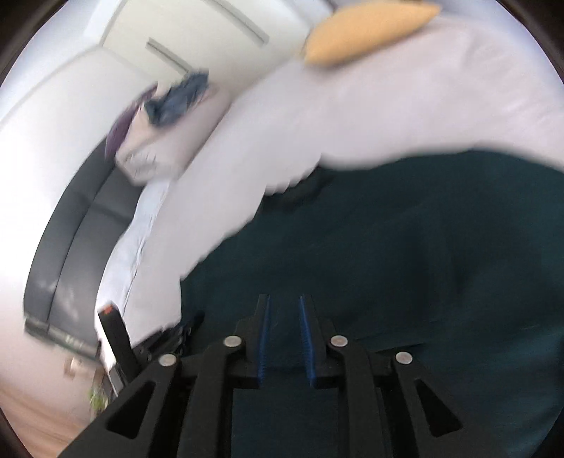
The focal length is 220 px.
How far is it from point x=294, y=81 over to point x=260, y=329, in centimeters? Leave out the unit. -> 78.0
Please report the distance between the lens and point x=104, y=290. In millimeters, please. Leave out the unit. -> 754
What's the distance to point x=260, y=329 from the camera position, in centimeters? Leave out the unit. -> 8.9
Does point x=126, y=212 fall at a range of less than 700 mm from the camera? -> No
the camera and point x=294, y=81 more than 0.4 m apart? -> Yes
